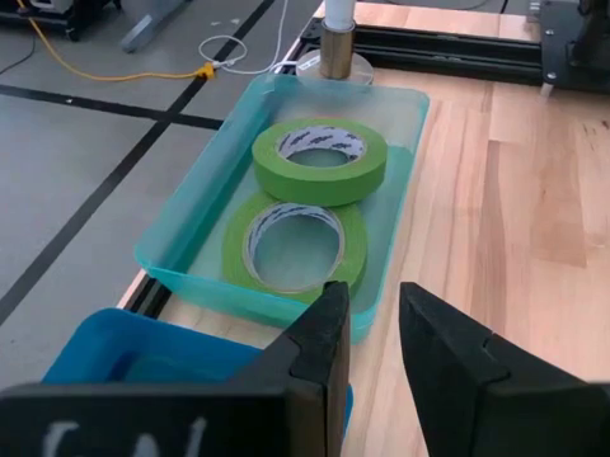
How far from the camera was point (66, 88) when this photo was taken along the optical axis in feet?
7.03

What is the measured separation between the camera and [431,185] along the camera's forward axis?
16.18 inches

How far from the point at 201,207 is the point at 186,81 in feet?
6.30

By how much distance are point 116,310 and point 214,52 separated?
224.1cm

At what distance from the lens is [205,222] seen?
1.272 feet

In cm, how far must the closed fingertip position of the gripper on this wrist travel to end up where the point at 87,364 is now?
25.3

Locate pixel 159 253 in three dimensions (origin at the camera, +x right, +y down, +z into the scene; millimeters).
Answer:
(-114, 20, 336)

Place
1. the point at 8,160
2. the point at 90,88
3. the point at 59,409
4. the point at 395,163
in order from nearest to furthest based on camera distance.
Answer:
the point at 59,409 < the point at 395,163 < the point at 8,160 < the point at 90,88

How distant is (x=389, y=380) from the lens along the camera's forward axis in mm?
297

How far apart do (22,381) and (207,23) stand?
207.7cm

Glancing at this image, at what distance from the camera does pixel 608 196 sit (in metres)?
0.38

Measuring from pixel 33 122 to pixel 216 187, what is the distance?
2015 millimetres

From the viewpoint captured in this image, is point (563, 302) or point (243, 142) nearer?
point (563, 302)

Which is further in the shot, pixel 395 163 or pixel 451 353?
pixel 395 163

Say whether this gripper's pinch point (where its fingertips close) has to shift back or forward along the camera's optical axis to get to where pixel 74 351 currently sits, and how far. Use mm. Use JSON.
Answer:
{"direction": "forward", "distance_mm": 167}

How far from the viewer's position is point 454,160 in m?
0.43

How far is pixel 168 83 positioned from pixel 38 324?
1289mm

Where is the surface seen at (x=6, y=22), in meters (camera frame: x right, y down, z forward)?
(-1.728, -1.204, 2.546)

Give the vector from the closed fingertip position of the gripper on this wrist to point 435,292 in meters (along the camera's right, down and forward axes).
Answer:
(0.090, 0.033, 0.228)

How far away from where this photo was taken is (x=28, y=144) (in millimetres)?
1888

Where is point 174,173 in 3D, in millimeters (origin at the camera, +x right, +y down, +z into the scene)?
(-512, -219, 1684)

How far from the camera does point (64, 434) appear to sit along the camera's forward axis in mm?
37

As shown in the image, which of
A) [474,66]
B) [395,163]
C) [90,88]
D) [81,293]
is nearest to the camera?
[395,163]

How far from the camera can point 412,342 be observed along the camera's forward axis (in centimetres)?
9.0

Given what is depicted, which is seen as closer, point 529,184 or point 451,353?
point 451,353

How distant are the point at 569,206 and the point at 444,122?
6.60 inches

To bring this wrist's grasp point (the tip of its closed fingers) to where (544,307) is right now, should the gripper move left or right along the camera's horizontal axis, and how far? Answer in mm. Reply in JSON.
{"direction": "right", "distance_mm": 175}
